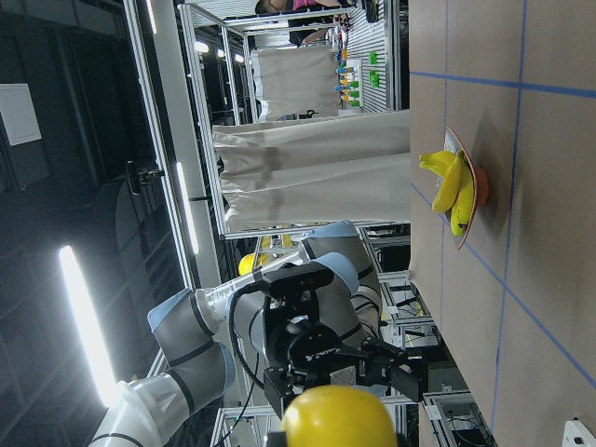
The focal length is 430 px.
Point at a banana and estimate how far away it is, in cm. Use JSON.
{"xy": [462, 207], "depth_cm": 93.3}
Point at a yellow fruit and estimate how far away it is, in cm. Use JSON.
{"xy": [330, 414], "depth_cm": 13.9}
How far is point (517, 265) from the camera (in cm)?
82.8
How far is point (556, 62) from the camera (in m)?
0.636
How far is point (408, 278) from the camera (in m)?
1.853
